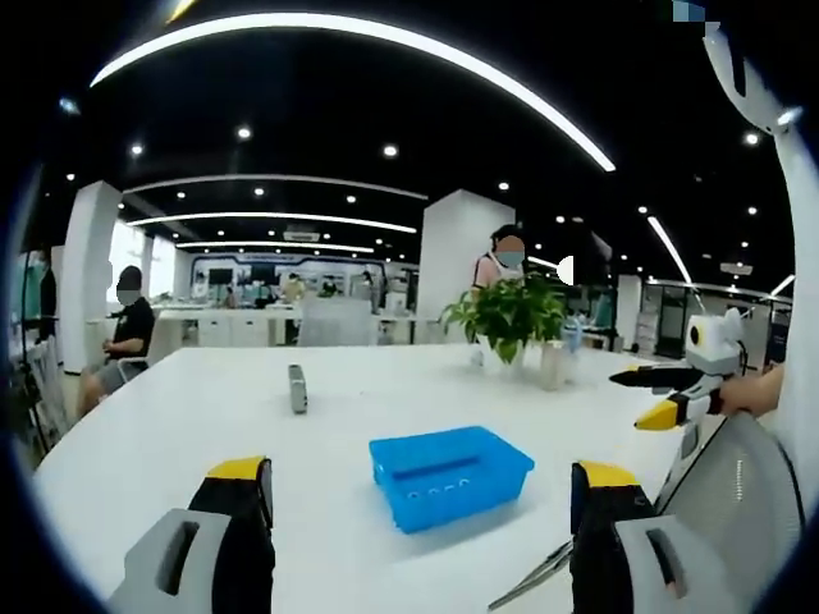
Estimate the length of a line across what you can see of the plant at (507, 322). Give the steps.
Actual size ≈ 20.0 cm
Edges: (490, 287), (520, 346)
Size in pixels = sqrt((520 - 490)^2 + (346 - 287)^2) = 66 px
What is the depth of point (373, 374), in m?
0.777
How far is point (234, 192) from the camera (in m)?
3.022
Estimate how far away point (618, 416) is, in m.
0.502
